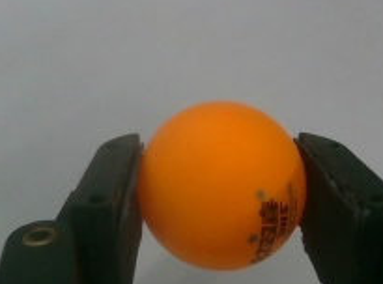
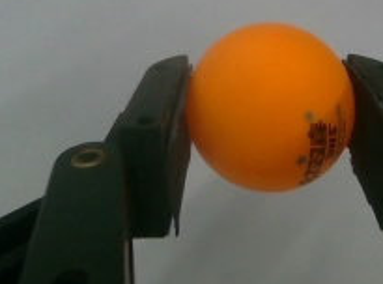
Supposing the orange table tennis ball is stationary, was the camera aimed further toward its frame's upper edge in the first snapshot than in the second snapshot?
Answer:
yes
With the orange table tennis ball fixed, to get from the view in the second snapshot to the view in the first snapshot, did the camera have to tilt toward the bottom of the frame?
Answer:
no
